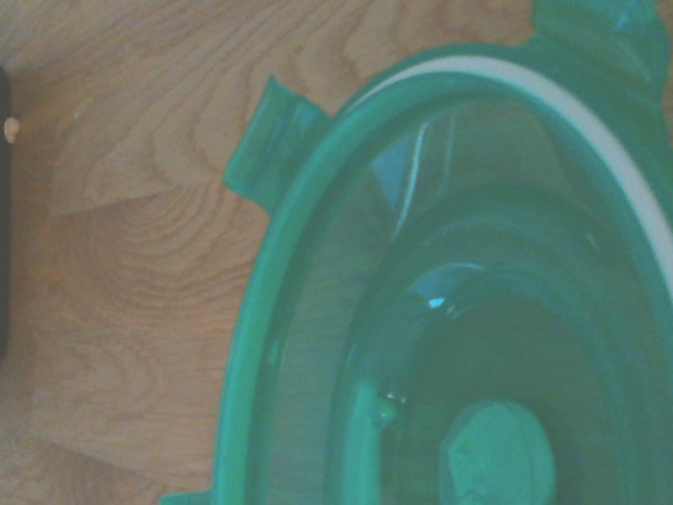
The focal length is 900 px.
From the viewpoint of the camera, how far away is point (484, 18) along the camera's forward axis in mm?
199

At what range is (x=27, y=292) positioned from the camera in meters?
0.45

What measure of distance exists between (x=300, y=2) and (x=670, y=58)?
133 millimetres

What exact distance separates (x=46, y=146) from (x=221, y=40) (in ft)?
0.57

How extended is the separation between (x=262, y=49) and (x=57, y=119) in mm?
191

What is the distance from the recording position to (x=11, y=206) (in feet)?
1.59

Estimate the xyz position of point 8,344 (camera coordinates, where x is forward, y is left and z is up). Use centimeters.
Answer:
(47.2, 16.5, -4.6)

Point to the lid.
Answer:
(506, 355)

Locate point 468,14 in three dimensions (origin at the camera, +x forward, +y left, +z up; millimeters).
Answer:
(204, -30, 55)

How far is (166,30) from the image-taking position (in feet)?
1.12

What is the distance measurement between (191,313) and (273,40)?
95mm

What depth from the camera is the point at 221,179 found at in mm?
297

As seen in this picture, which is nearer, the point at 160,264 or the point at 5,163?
the point at 160,264

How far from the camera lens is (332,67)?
24.8cm

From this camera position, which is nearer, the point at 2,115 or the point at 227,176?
the point at 227,176

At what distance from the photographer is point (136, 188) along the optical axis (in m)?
0.35

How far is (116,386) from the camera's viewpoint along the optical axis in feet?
1.17
